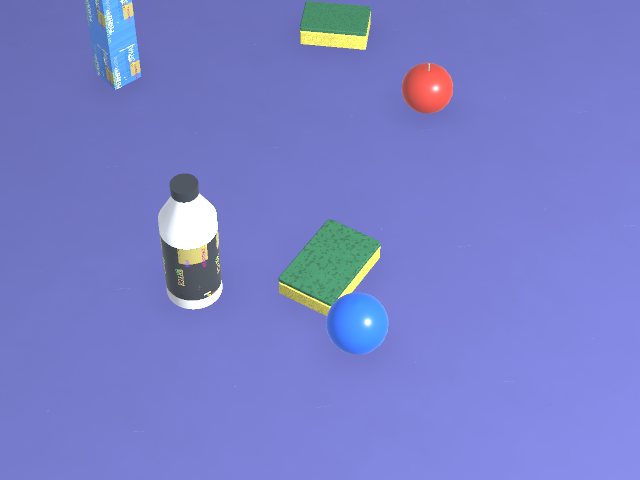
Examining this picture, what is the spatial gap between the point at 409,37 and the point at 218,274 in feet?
1.640

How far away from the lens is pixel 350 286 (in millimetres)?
1624

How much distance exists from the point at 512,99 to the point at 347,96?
20.8cm

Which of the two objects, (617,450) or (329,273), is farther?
(329,273)

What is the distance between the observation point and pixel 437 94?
179.4cm

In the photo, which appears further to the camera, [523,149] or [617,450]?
[523,149]

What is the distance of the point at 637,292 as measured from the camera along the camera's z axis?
64.46 inches

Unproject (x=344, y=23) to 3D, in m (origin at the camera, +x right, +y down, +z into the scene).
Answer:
(0.032, -0.281, 1.907)

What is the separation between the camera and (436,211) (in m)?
1.722

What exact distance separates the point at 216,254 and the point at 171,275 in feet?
0.180

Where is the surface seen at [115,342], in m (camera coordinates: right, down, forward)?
(-0.222, 0.111, 1.592)

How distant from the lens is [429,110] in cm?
180.8

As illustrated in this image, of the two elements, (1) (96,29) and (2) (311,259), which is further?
(1) (96,29)

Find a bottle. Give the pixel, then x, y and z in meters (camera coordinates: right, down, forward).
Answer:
[190, 245], at (-0.136, 0.006, 1.545)

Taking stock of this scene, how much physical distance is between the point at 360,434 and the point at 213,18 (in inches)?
27.36

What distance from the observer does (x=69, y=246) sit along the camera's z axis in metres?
1.686

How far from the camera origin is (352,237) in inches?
65.29

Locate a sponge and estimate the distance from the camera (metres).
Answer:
(335, 25), 1.904 metres

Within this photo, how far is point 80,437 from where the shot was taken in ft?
4.951
